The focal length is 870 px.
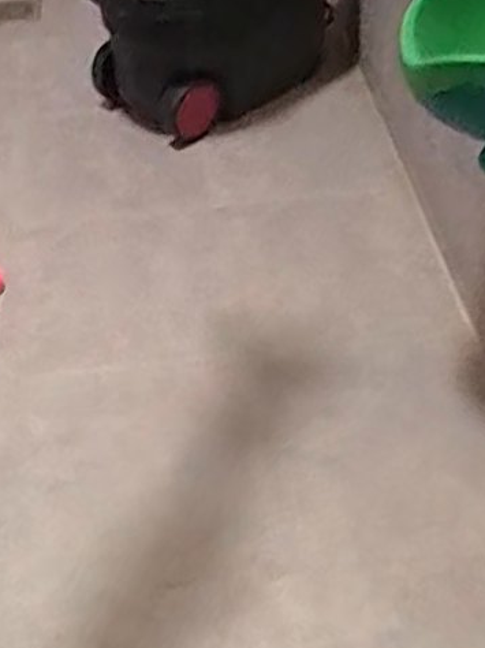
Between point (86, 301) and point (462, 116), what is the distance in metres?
0.535

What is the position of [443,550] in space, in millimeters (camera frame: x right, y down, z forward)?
(199, 226, 865)

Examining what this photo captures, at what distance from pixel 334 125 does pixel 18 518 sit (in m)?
0.841

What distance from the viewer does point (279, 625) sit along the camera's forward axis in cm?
81.0

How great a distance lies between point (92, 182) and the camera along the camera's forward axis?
130.4 cm

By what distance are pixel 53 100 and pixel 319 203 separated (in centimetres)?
50.2

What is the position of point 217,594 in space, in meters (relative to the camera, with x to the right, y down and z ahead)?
(-0.024, 0.264, 0.833)

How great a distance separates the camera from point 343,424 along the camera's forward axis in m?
0.982

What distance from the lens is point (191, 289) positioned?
1.144 m

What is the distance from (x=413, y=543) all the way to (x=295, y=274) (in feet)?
1.367

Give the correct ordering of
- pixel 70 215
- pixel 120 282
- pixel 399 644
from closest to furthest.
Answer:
pixel 399 644
pixel 120 282
pixel 70 215

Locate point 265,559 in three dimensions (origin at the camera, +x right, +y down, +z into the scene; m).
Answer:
(0.023, 0.236, 0.856)

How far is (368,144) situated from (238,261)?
325mm

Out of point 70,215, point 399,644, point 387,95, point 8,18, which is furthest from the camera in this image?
point 8,18

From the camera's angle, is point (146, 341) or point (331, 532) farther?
point (146, 341)

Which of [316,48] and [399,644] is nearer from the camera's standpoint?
[399,644]

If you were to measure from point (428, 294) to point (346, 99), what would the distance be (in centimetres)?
49.3

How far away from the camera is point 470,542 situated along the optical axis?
2.868 ft

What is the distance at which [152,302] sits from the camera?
1121mm

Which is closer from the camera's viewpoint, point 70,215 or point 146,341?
point 146,341

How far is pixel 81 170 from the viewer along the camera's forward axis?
52.46 inches

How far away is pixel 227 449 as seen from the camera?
3.135 ft

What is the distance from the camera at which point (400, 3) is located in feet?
4.529
